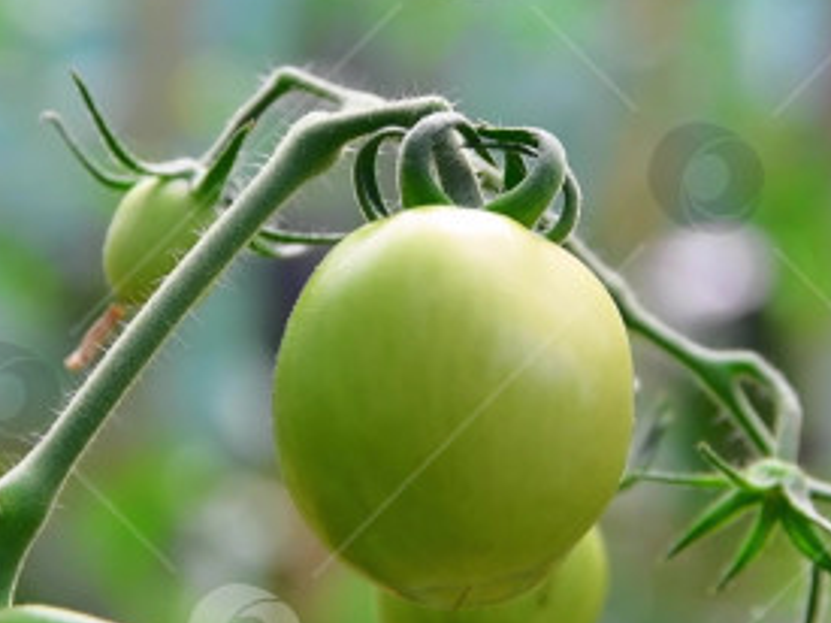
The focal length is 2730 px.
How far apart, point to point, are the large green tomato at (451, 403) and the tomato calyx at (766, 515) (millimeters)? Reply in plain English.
As the crow flies, the large green tomato at (451, 403) to the tomato calyx at (766, 515) is 58 millimeters.

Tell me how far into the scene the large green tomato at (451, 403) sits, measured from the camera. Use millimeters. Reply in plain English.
The large green tomato at (451, 403) has a depth from the camera of 284 millimeters.

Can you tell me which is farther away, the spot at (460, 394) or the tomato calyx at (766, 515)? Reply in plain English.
When the spot at (460, 394) and the tomato calyx at (766, 515) are compared by camera distance, the farther is the tomato calyx at (766, 515).

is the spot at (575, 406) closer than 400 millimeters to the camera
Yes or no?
yes

